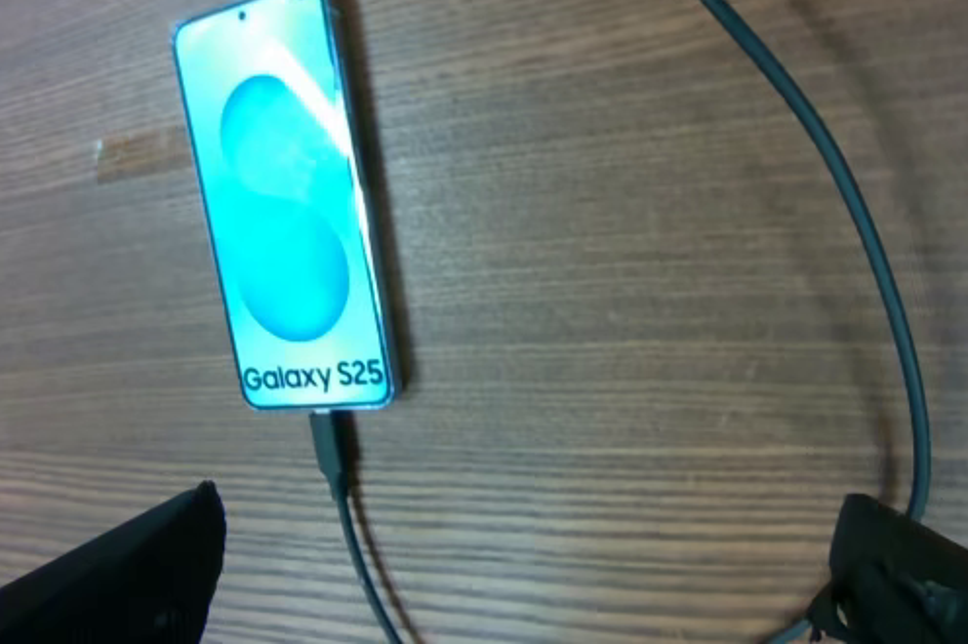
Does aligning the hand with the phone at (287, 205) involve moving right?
No.

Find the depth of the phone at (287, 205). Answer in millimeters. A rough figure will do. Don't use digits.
Two hundred twenty-one millimetres.

